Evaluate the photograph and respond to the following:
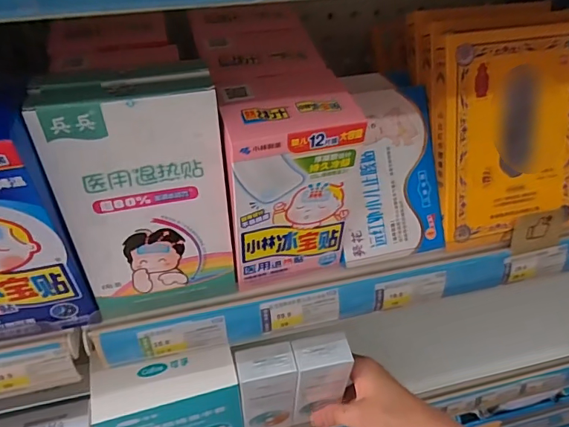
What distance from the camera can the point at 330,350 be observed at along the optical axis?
409mm

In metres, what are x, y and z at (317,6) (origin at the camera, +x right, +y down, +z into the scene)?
(0.033, -0.204, 0.448)

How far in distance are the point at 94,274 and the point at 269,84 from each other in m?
0.18

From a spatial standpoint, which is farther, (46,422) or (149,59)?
(46,422)

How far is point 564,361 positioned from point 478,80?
1.407 ft

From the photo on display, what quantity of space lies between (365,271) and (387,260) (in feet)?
0.07

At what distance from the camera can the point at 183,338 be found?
357 millimetres

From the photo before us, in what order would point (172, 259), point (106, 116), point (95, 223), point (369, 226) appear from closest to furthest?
point (106, 116)
point (95, 223)
point (172, 259)
point (369, 226)

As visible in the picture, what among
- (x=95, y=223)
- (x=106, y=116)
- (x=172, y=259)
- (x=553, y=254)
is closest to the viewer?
(x=106, y=116)

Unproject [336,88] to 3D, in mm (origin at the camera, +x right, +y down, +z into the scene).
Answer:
(34, -83, 300)

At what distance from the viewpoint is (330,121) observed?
0.28 metres

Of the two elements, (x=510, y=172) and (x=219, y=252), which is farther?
(x=510, y=172)

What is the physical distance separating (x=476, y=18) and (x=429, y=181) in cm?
13.3

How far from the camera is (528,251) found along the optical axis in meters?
0.40

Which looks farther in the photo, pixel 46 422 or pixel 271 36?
pixel 46 422

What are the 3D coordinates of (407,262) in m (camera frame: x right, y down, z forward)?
(0.104, 0.042, 0.382)

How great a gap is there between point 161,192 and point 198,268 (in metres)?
0.07

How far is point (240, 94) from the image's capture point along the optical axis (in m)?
0.29

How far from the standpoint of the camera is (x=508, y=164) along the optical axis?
378mm

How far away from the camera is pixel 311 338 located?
0.41 meters

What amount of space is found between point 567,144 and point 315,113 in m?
0.24

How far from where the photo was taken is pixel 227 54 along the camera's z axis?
0.33m

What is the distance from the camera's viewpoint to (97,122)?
0.813ft
